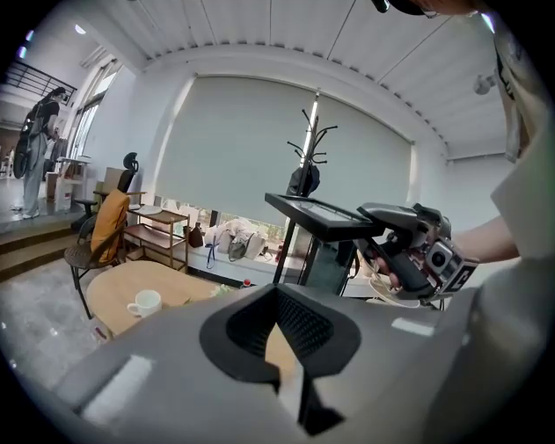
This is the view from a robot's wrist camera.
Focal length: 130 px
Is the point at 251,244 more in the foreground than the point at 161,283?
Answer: no
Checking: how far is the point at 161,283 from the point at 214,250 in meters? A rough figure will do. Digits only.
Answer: 0.7
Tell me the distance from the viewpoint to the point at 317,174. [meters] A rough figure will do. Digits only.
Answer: 0.9
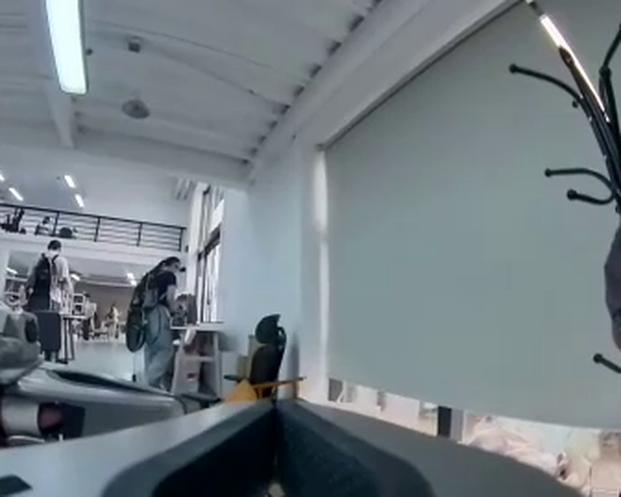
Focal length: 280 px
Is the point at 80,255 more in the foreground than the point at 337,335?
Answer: no
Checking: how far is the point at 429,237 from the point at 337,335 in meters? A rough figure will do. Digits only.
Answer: 0.9
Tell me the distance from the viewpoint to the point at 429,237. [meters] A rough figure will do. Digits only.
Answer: 1.4
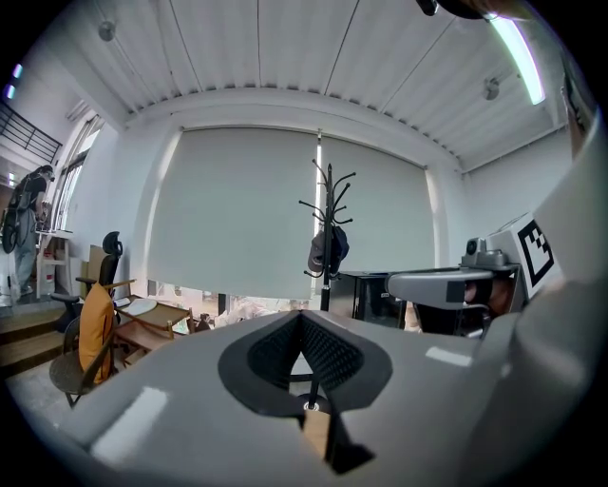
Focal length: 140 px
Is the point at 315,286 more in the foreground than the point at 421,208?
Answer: yes
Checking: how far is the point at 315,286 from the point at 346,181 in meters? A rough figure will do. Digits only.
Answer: 1.1
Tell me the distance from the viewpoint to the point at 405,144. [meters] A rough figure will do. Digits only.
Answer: 1.4
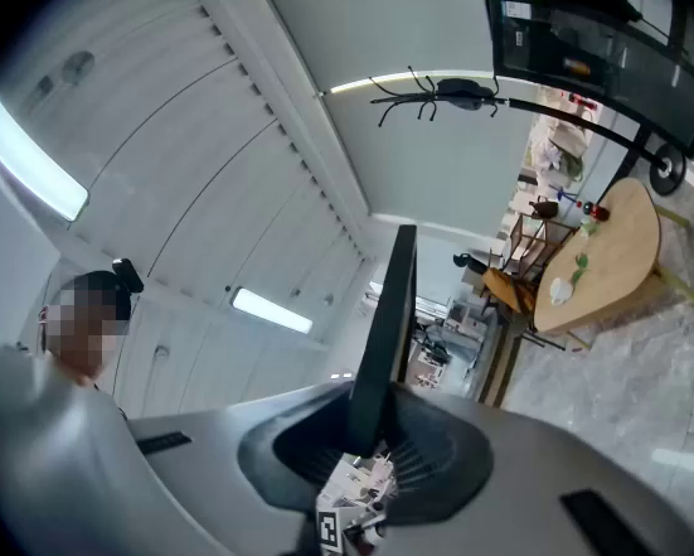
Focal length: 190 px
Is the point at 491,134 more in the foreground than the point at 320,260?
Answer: yes
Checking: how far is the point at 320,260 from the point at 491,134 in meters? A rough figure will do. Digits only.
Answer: 2.5
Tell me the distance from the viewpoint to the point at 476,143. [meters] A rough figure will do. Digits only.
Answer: 1.2
